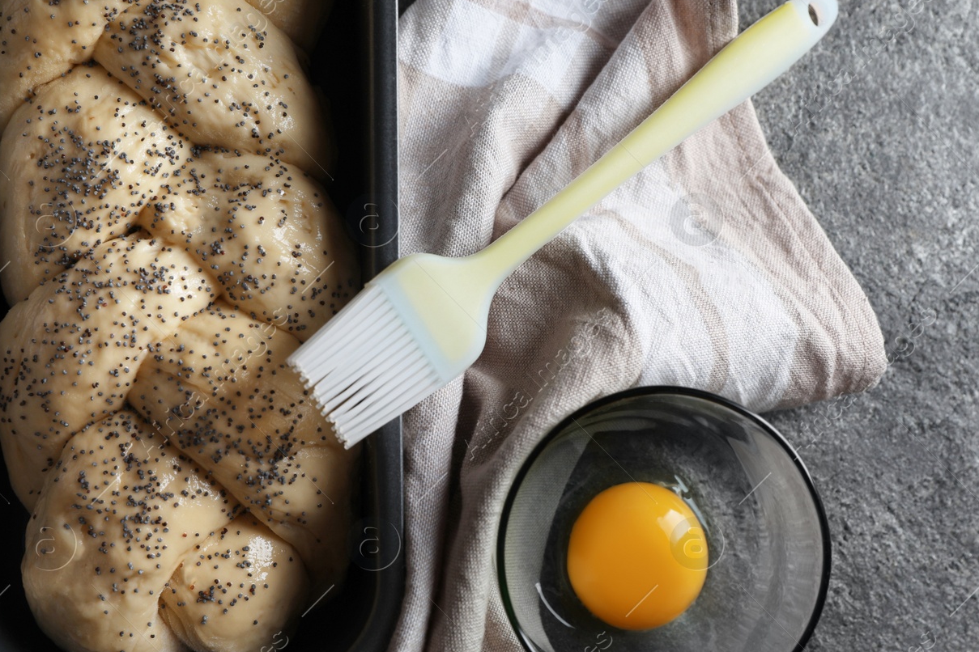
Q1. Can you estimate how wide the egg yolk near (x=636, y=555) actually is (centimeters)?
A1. Somewhere near 3.9 centimeters.

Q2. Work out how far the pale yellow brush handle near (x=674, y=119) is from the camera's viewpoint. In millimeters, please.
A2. It's roughly 291 millimeters from the lens.

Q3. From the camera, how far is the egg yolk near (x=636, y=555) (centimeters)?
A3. Maybe 30.0 centimeters.

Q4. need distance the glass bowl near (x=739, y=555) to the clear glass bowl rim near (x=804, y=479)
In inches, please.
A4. Best guess: 1.3 inches.

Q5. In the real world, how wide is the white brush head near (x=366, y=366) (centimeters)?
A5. Around 3.9 centimeters, I'd say.

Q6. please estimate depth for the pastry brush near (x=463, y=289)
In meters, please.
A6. Roughly 0.287 meters.

